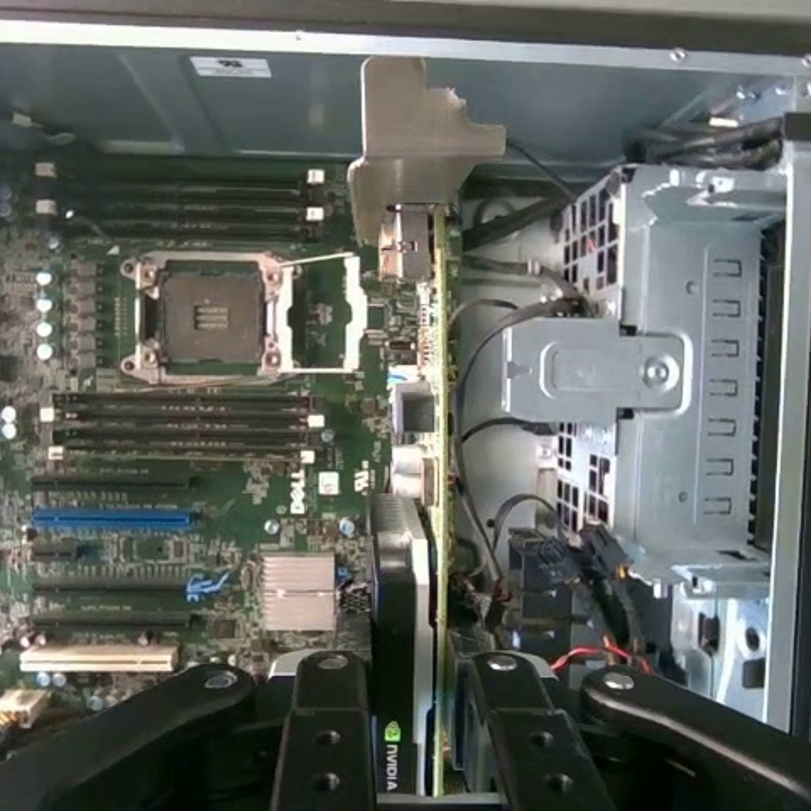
When the dull grey metal bracket at pixel <573, 370> and the motherboard are compared by distance to the camera, the closer is the dull grey metal bracket.
The longest measurement of the dull grey metal bracket at pixel <573, 370> is around 8.6 centimeters.
The dull grey metal bracket at pixel <573, 370> is roughly 4.8 centimeters across.
